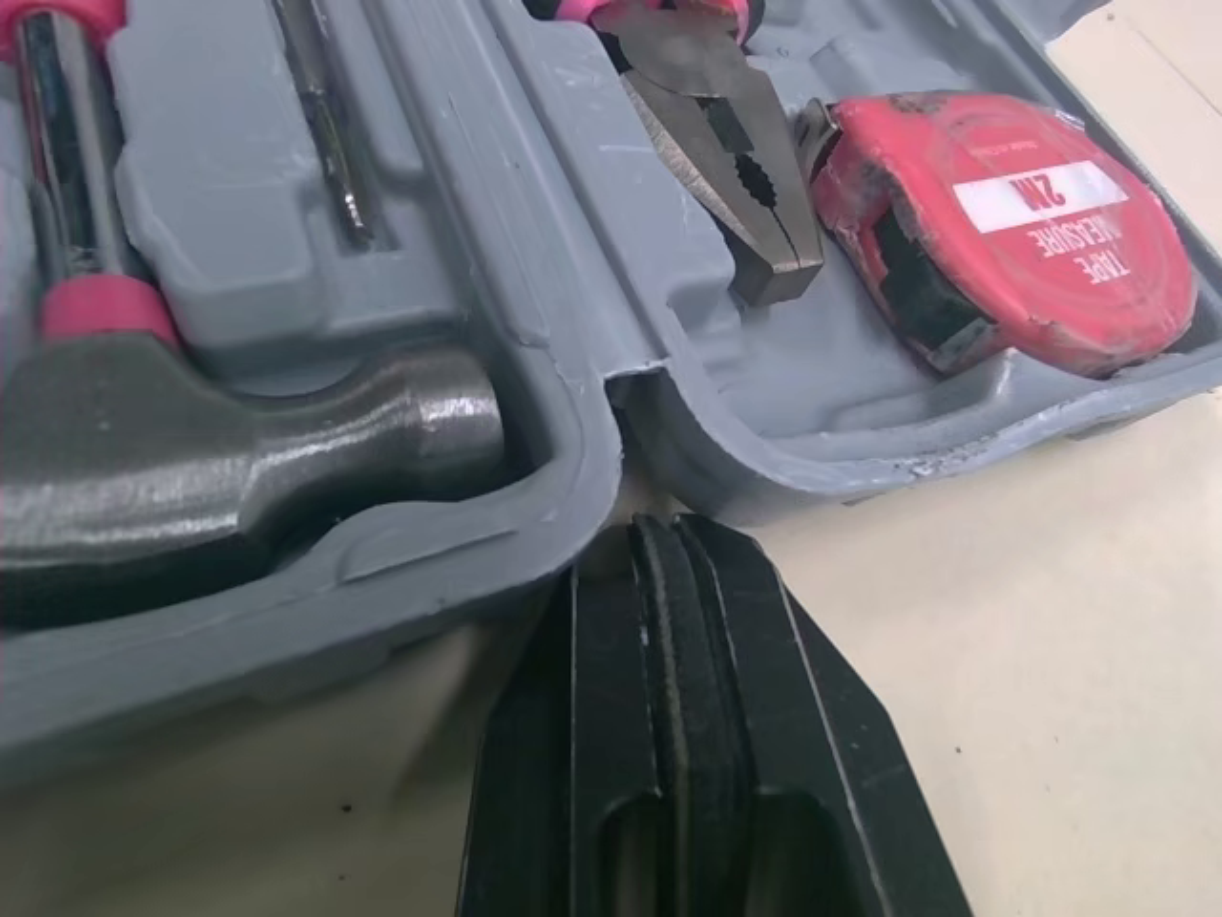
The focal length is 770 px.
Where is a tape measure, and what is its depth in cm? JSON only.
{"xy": [995, 234], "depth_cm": 12.0}
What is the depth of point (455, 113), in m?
0.101
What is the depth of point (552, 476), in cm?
7.9
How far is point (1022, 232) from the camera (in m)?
0.122
